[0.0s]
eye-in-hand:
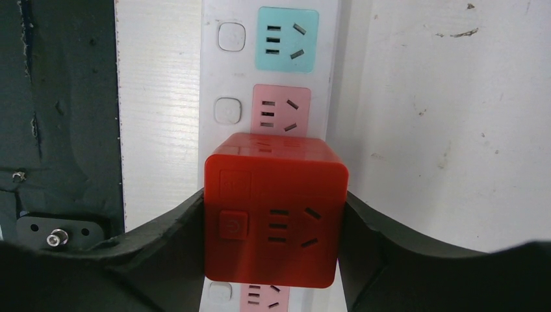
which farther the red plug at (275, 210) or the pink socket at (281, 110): the pink socket
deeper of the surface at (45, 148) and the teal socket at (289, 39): the surface at (45, 148)
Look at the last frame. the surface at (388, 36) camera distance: 0.183 m
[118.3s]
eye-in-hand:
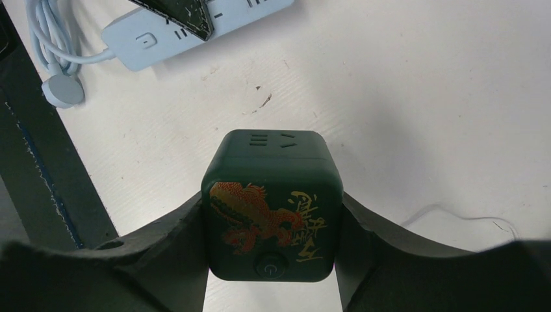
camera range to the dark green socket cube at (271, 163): 0.110 m
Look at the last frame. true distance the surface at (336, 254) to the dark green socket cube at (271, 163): 0.049 m
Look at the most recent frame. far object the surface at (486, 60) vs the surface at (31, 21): the surface at (31, 21)
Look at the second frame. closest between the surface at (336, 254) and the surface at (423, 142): the surface at (336, 254)
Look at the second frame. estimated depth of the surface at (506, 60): 0.227 m
